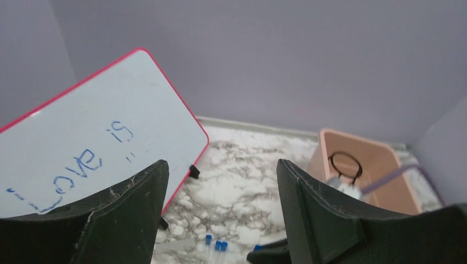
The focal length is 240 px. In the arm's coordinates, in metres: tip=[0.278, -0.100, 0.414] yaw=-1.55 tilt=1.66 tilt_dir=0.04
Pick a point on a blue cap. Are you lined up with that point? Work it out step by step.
Blue cap: at (218, 246)
Going straight down, the gripper lands: below the picture
Offset right in the picture ≈ 0.047 m
Offset up in the picture ≈ 0.100 m
Picture right, in the arm's axes = (cos(yaw), sin(yaw)) = (cos(-1.55), sin(-1.55)) = (0.021, -1.000)
Picture up, in the arm's axes = (-sin(yaw), cos(yaw)) = (1.000, 0.021)
Move = offset right × picture right + offset up × picture up = 0.047 × (0.021, -1.000) + 0.100 × (1.000, 0.021) = (0.101, -0.045) m
Goal = tip + move = (0.278, -0.100) + (0.101, -0.045) = (0.379, -0.145) m
Length of the move = √(0.101² + (-0.045)²) = 0.111 m
Lined up (within 0.02 m)? 0.111 ≥ 0.02, so no
